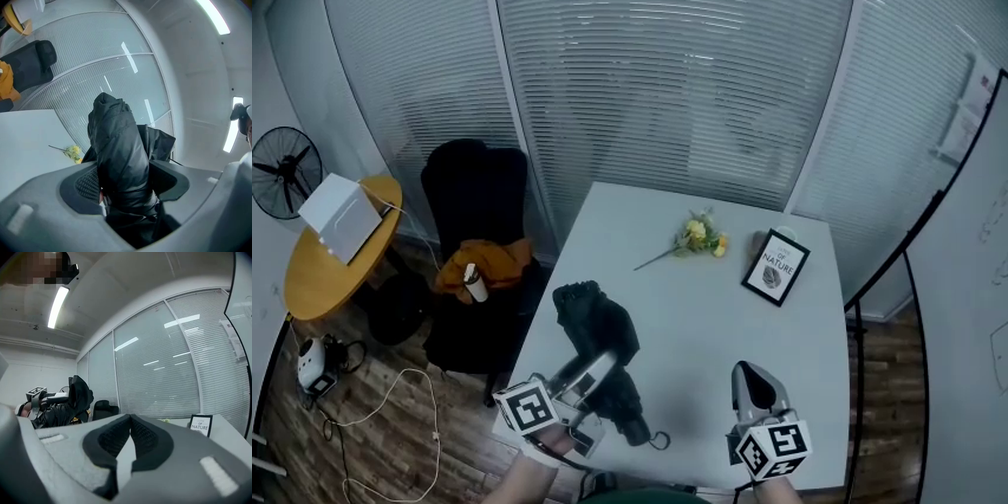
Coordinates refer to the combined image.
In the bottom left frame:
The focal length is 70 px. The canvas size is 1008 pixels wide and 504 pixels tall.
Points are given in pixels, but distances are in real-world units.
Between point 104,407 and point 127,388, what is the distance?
1.617 ft

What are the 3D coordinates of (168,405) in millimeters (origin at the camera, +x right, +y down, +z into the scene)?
(474, 315, 730)

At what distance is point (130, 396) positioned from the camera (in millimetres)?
1065

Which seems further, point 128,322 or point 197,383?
point 128,322

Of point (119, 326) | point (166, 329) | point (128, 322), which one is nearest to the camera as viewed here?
point (166, 329)

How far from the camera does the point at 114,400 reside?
125.2 centimetres

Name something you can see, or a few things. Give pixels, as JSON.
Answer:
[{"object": "umbrella", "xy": [79, 395]}]

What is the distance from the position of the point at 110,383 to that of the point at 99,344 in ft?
3.567

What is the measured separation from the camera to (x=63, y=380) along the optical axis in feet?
7.749

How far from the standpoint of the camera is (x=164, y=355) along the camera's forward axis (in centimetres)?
79.0

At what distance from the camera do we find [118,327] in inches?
52.86

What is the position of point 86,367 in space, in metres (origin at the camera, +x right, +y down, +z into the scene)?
(-1.190, -0.314, 2.090)

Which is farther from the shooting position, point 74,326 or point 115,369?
point 74,326

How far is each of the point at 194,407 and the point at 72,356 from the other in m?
3.963

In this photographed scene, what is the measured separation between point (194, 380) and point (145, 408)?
667 millimetres

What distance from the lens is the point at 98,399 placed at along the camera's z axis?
61.76 inches

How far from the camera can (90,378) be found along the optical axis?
1851mm

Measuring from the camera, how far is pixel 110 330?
4.784 feet
